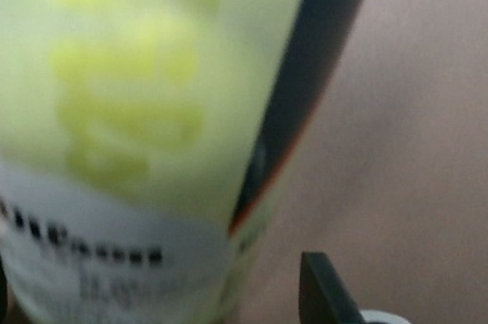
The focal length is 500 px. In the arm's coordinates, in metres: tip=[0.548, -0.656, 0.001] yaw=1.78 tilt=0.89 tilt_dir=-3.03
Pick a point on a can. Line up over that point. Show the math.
Can: at (144, 268)
Where the gripper would land: (153, 290)
Gap right in the picture ≈ -0.004 m
Gap up in the picture ≈ -0.027 m (as if seen from straight overhead; perspective puts the point's pixel above the landing spot)
Picture right, in the arm's axes = (cos(yaw), sin(yaw)) = (cos(1.78), sin(1.78)) = (-0.208, 0.978)
Picture up, in the arm's axes = (-sin(yaw), cos(yaw)) = (-0.978, -0.208)
Move = gap right * picture right + gap up * picture up = -0.004 * (-0.208, 0.978) + (-0.027) * (-0.978, -0.208) = (0.027, 0.002) m
New position = tip + move = (0.548, -0.656) + (0.027, 0.002) = (0.575, -0.654) m
Distance to move = sqrt(0.027^2 + 0.002^2) = 0.027 m
Already lined up (within 0.02 m)? 0.027 >= 0.02, so no
